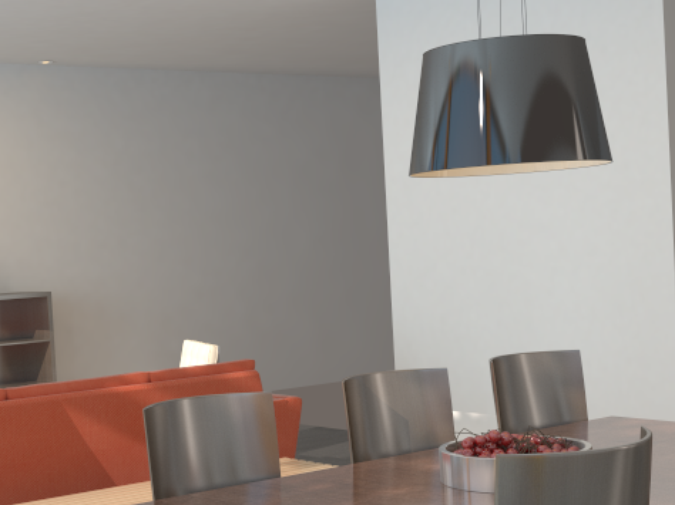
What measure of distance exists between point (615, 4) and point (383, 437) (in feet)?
12.7

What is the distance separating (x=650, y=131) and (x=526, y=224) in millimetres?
1017

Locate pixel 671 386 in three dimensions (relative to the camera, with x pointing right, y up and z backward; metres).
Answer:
(1.82, -0.74, -7.19)

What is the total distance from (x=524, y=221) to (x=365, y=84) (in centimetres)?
581

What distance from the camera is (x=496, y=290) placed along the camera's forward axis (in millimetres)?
8124

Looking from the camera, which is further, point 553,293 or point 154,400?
point 553,293

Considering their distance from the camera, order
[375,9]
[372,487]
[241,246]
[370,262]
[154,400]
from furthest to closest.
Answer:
[370,262], [241,246], [375,9], [154,400], [372,487]

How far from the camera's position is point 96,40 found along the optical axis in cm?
995

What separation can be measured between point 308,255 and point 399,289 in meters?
4.16

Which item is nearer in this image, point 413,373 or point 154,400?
point 413,373

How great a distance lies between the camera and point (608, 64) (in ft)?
24.3

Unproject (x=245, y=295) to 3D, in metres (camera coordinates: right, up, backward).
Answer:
(-0.90, -0.42, -12.35)

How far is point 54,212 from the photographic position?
36.1 ft

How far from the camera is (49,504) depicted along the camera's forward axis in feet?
17.6

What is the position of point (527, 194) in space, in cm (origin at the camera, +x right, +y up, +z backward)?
(114, 35, -790)

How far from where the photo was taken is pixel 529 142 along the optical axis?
3436 millimetres

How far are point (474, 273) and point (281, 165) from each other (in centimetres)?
478

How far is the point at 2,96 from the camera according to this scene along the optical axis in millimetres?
10722

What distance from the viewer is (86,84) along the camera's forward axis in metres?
11.3

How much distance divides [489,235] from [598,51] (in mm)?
1347

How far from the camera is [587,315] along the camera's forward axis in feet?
24.9

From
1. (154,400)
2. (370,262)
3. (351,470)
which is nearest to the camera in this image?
(351,470)

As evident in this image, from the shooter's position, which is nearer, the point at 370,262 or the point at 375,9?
the point at 375,9
